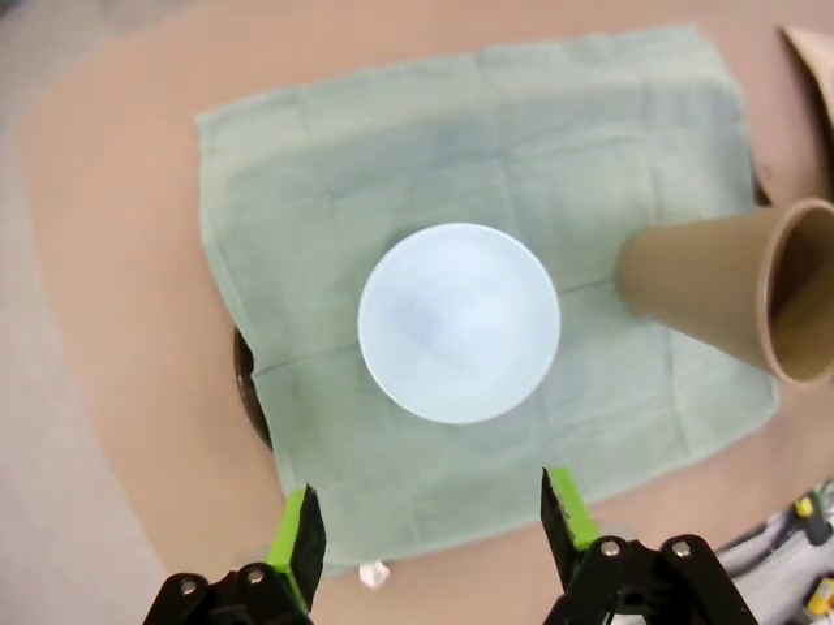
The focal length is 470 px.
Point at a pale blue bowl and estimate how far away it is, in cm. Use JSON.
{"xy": [459, 322], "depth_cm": 28.4}
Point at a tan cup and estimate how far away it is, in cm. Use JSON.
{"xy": [730, 300], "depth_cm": 18.0}
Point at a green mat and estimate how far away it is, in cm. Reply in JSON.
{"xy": [327, 145], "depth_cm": 27.7}
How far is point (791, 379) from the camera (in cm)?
16.3
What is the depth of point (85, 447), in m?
0.320
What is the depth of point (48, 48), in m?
0.265
